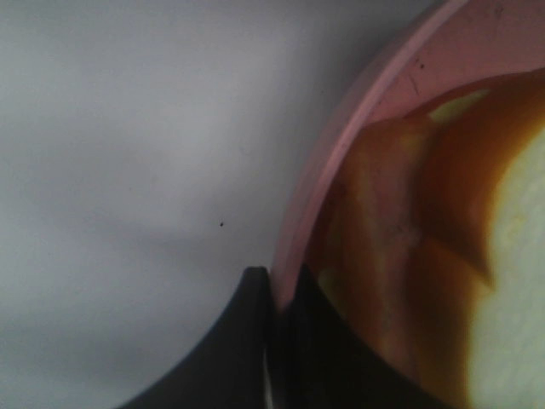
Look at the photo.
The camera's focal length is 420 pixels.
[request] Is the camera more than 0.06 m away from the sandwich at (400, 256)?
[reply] Yep
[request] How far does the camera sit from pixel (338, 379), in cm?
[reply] 6.7 cm or so.
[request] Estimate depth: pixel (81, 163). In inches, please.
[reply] Roughly 6.4 in.
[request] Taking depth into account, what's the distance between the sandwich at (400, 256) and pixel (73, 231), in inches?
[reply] About 4.9 in.
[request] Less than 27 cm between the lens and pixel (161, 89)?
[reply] Yep
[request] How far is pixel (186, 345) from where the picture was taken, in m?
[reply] Somewhere near 0.206 m.
